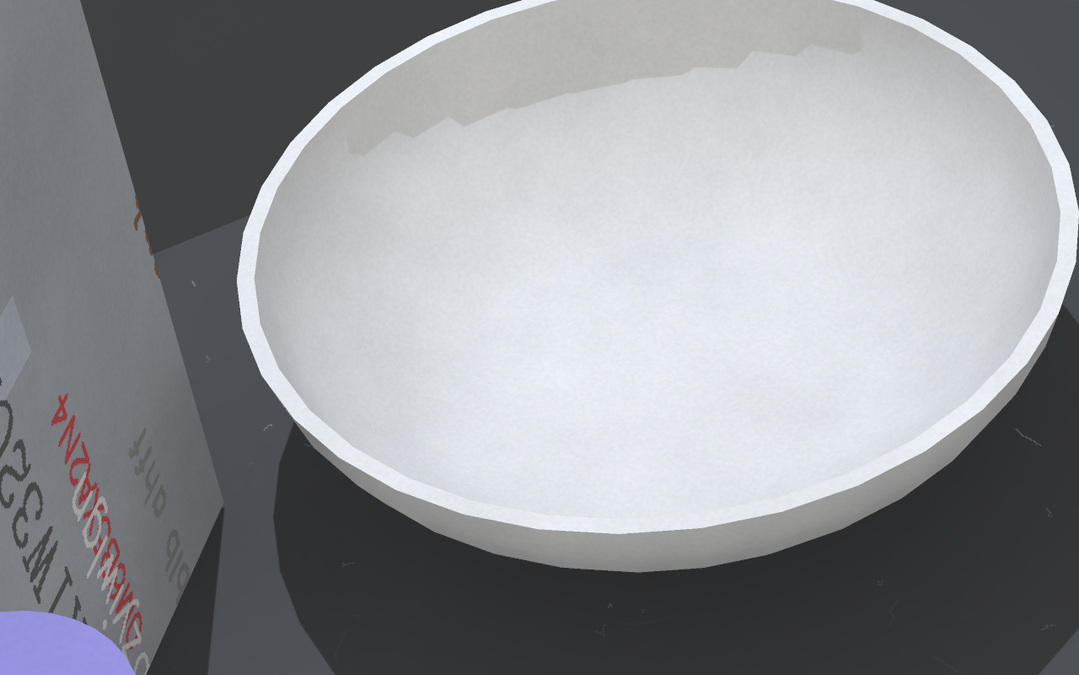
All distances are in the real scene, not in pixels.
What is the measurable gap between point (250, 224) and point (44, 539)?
0.278ft

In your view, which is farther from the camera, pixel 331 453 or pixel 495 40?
pixel 495 40

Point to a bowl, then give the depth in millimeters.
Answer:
[659,273], 496 millimeters

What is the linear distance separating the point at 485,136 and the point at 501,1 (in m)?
0.444

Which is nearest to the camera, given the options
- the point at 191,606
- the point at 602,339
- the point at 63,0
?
the point at 63,0

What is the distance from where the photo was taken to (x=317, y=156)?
48.4 centimetres

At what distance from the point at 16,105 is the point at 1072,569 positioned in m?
0.184

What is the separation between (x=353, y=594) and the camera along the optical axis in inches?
17.82

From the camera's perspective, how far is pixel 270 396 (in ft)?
1.609

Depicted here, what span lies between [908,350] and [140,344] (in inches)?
5.27

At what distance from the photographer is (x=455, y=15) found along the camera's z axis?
0.937 metres

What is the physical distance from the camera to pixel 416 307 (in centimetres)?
48.9

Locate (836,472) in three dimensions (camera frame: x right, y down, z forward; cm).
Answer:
(5.0, 2.2, 45.2)

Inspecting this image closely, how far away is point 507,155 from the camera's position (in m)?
0.507

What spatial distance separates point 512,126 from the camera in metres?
0.508

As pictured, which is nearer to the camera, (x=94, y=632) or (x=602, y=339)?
(x=94, y=632)

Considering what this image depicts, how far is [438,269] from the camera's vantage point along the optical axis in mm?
495

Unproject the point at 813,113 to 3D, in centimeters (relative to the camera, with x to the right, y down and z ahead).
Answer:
(5.1, -4.1, 50.2)
